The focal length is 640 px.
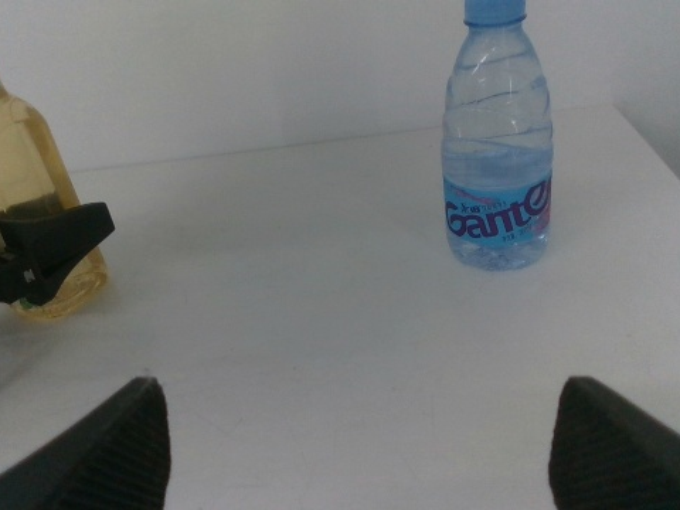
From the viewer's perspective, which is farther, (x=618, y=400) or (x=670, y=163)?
(x=670, y=163)

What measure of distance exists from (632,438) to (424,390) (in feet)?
0.79

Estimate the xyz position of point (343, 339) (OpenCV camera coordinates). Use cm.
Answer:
(0.2, 4.9, 37.2)

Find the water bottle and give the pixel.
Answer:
[499, 148]

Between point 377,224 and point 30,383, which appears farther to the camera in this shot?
point 377,224

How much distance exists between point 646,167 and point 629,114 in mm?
131

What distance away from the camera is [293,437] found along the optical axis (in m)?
0.31

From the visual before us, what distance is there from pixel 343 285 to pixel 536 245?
0.405ft

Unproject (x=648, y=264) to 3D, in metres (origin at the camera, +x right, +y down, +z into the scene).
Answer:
(0.187, 0.006, 0.399)

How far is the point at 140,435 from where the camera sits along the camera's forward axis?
0.10 m

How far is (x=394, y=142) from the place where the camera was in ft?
2.01

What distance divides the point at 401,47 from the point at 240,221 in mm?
219

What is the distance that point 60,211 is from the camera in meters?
0.41

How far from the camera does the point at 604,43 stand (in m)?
0.58

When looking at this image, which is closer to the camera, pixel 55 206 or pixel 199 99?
pixel 55 206

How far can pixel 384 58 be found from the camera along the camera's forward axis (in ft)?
1.92

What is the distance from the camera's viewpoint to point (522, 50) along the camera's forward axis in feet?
1.17

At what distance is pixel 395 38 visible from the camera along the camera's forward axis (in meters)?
0.57
